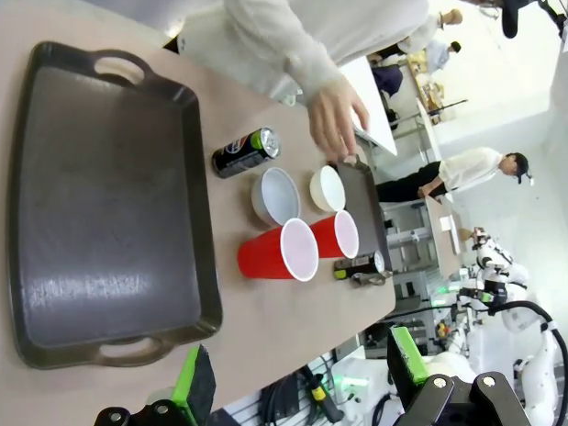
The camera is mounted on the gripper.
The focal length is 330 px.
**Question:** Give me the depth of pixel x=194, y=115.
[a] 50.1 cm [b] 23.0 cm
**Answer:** a

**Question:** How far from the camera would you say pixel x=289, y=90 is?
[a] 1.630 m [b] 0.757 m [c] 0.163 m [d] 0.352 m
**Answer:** b

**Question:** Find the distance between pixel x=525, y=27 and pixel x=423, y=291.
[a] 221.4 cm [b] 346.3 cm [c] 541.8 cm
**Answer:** b

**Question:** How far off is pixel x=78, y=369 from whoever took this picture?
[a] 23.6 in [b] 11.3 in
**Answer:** b

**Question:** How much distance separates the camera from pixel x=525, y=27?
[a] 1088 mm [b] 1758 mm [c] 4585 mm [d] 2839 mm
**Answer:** d

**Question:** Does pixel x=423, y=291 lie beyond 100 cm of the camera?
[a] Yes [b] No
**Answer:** a

